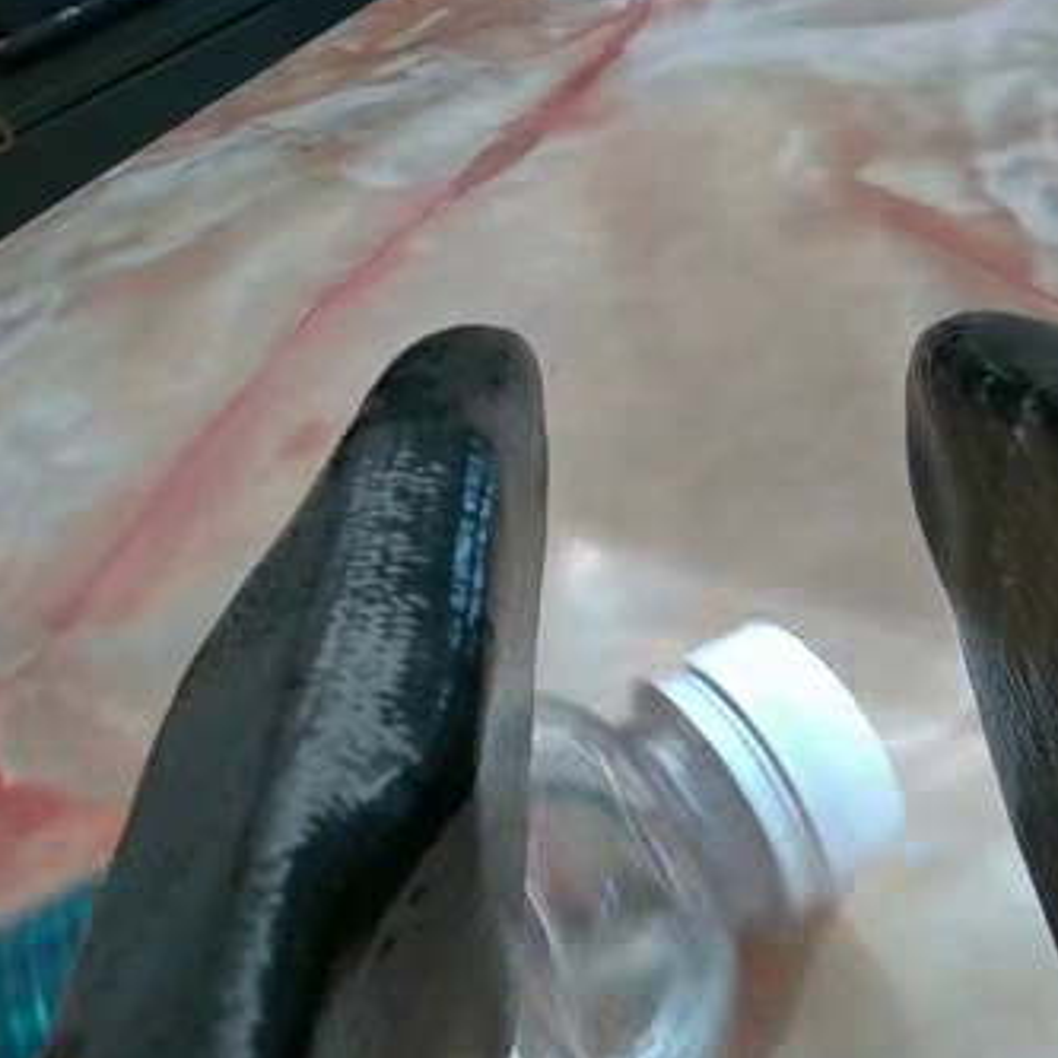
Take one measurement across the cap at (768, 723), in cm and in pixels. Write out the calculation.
True size ≈ 2.9 cm
Edges: (715, 644), (863, 866)
Apparent size = sqrt((863 - 715)^2 + (866 - 644)^2) = 267 px
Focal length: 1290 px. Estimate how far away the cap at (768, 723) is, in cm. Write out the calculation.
Distance = focal length * true size / apparent size = 1290 * 2.9 / 267 = 14.0 cm
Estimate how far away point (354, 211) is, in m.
0.350
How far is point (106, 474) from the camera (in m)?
0.272
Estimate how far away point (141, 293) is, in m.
0.342
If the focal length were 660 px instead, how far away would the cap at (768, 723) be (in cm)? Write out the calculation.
Distance = focal length * true size / apparent size = 660 * 2.9 / 267 = 7.2 cm
